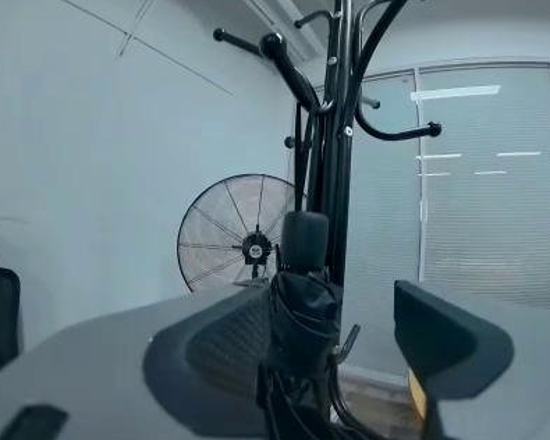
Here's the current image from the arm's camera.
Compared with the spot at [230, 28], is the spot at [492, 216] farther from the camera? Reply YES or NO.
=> NO
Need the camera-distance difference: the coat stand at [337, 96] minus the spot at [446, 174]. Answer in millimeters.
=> Approx. -787 mm
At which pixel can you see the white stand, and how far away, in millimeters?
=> Not visible
